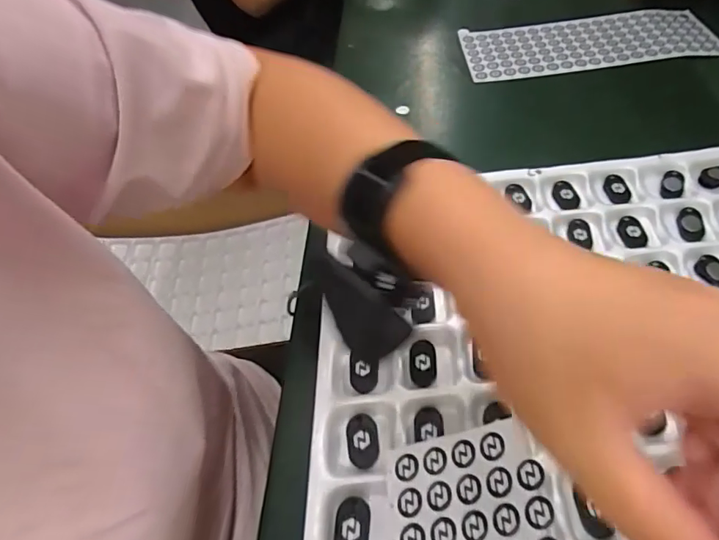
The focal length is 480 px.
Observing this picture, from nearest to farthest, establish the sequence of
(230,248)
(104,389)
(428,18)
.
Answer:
(104,389) → (428,18) → (230,248)

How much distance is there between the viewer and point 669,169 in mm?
363

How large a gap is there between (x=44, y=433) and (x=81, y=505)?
3.4cm

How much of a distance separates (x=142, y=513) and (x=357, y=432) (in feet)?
0.366

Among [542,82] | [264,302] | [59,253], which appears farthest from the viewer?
[264,302]

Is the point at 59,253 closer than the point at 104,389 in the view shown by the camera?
Yes

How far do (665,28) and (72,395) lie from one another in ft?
2.122

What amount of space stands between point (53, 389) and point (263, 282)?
0.754m

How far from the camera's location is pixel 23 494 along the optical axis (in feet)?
0.669

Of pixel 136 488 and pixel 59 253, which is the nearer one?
pixel 59 253

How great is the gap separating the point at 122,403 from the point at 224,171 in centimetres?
12.4

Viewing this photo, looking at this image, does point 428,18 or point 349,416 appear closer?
point 349,416

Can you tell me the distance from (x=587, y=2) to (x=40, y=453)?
742 millimetres

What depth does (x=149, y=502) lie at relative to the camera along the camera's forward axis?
244mm

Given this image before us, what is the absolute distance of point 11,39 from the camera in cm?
18.7

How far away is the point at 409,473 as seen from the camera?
0.277 metres

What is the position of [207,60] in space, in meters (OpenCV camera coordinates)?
(-0.078, -0.112, 0.256)

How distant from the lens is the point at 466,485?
10.15 inches

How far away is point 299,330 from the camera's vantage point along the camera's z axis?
27.04 inches

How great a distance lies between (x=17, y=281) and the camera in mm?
195

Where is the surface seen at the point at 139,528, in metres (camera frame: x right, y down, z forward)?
(-0.091, 0.108, 0.238)

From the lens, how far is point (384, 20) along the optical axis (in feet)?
2.467

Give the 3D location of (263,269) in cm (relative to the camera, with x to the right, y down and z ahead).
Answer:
(-18.0, -0.8, 99.9)
